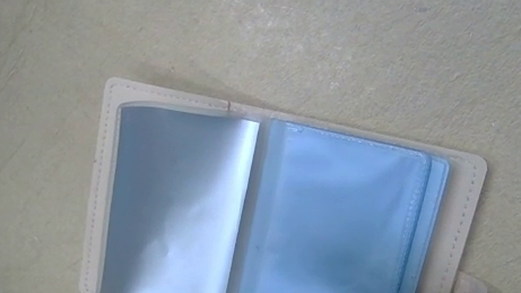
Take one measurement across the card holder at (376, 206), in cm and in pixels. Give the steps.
True size ~ 15.5 cm
Opposite edges: (90, 201), (484, 285)
Apparent size = sqrt((484 - 90)**2 + (285 - 201)**2) = 403 px
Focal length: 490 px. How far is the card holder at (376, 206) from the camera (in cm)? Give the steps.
Depth = focal length * true size / apparent size = 490 * 15.5 / 403 = 18.8 cm
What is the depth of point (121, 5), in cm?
23.2
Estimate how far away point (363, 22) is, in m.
0.185
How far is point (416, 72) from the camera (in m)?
0.179
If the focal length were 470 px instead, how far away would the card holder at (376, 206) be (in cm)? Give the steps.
Depth = focal length * true size / apparent size = 470 * 15.5 / 403 = 18.1 cm
